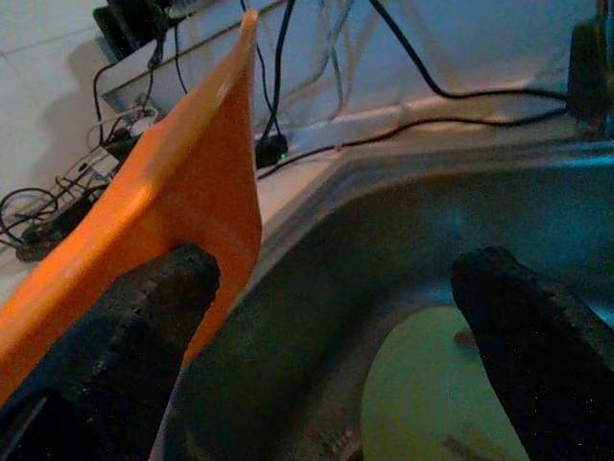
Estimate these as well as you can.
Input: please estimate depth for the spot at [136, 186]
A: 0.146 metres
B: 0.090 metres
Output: B
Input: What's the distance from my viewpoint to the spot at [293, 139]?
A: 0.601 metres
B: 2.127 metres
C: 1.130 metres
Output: A
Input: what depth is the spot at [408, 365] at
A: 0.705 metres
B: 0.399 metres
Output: B
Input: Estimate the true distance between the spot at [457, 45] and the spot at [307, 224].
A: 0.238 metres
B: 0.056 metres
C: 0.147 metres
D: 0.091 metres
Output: A
